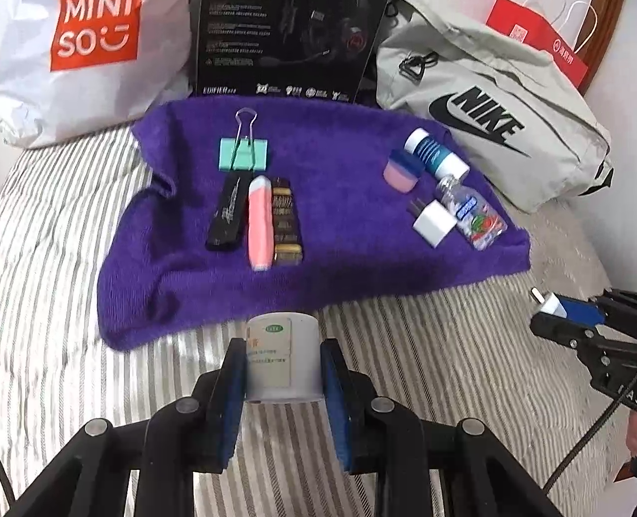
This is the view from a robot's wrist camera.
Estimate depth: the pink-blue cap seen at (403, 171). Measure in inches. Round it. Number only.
11
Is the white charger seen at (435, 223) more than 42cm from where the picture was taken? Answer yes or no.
no
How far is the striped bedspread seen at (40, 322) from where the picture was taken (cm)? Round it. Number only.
14
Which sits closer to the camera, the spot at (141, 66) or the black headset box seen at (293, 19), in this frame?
spot at (141, 66)
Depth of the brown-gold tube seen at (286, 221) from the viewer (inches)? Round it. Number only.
9
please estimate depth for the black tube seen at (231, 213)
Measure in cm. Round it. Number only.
21
